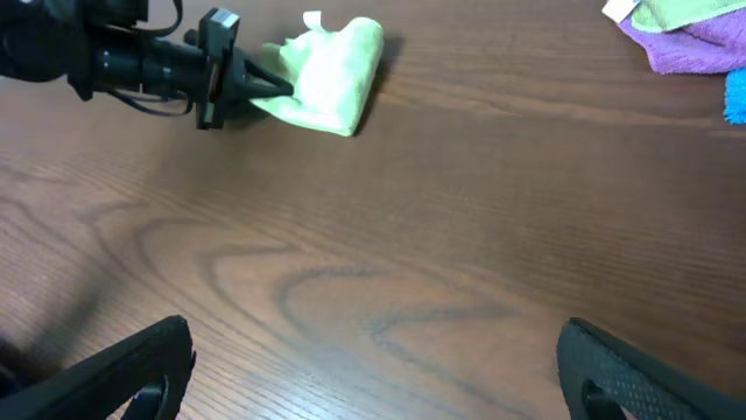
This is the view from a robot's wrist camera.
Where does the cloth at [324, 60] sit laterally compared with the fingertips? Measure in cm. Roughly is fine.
5 left
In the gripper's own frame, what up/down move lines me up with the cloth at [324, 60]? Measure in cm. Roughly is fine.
5 up
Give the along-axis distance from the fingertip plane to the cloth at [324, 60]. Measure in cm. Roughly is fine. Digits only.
36
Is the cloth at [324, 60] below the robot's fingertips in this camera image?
no
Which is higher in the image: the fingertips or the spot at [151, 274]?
the spot at [151, 274]
